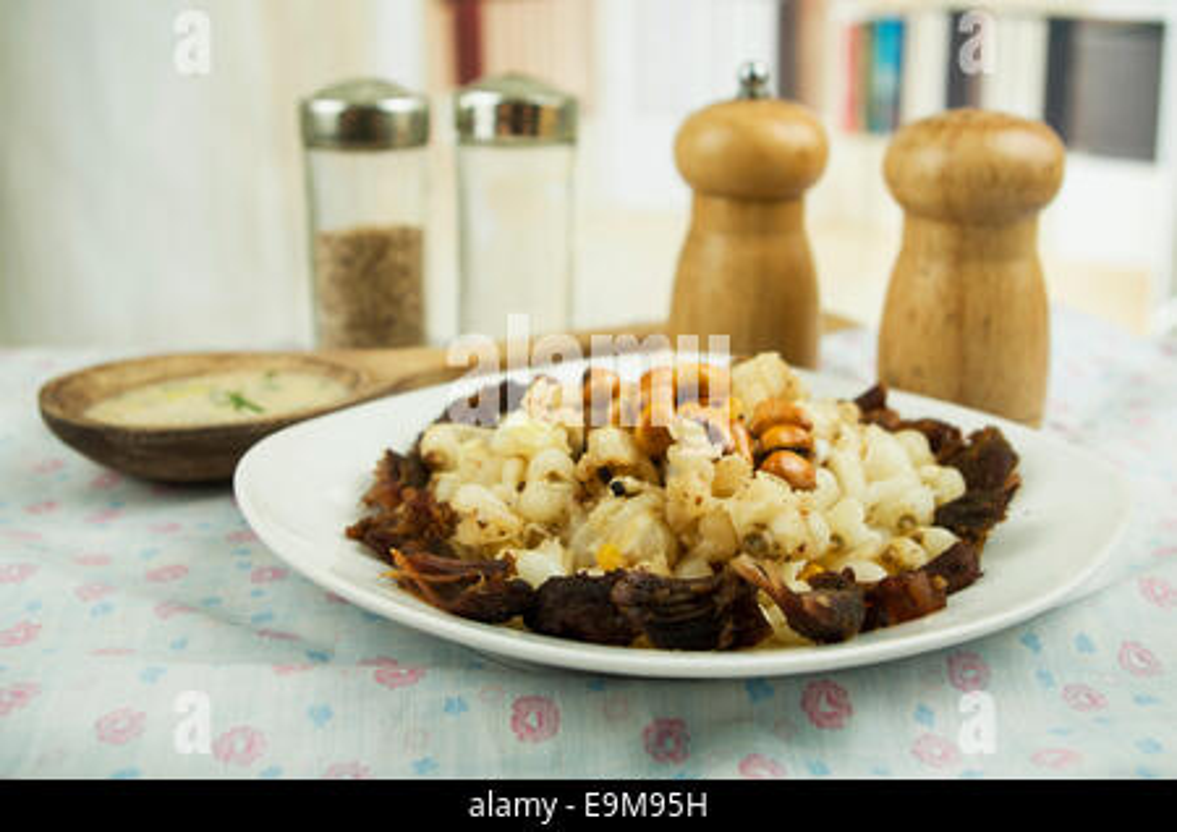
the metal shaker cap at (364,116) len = 5.2 centimetres
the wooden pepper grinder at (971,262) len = 10.1 centimetres
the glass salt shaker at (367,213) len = 11.3 centimetres
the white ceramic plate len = 24.6 centimetres
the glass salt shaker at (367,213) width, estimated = 4.9 centimetres
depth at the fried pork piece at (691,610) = 48.6 centimetres
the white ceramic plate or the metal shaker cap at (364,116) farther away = the metal shaker cap
